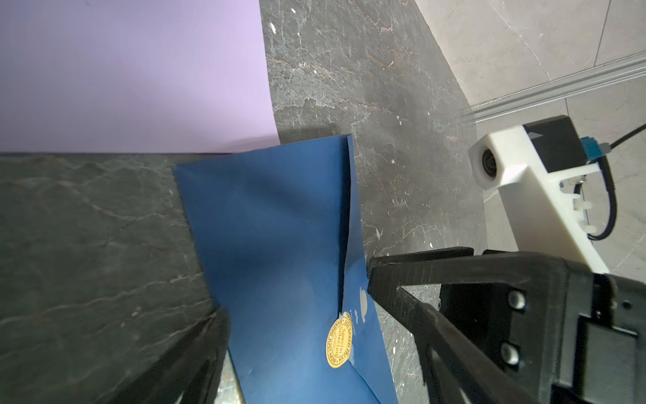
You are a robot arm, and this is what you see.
As pictured, is the round gold sticker to the left or the right of the gripper fingers?

Right.

what move in the camera's directions, left/right, up/down and forward/back, gets the envelope at (270, 202) to where the round gold sticker at (339, 337) is?

38 millimeters to the right / 82 millimeters down / 28 millimeters forward.

